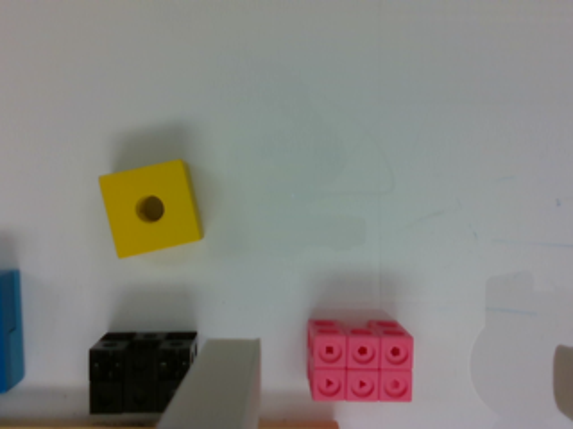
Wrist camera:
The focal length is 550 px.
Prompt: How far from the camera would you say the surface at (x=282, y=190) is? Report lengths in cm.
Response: 35.6

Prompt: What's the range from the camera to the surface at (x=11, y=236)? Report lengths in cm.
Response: 34.9

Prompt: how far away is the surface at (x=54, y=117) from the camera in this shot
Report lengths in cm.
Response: 34.7

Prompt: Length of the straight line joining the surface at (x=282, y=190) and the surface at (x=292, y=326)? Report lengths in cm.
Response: 8.9

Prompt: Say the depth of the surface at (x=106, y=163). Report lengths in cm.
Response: 35.0

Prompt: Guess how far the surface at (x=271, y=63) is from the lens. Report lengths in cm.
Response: 35.3

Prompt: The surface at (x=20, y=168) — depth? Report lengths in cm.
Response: 34.7

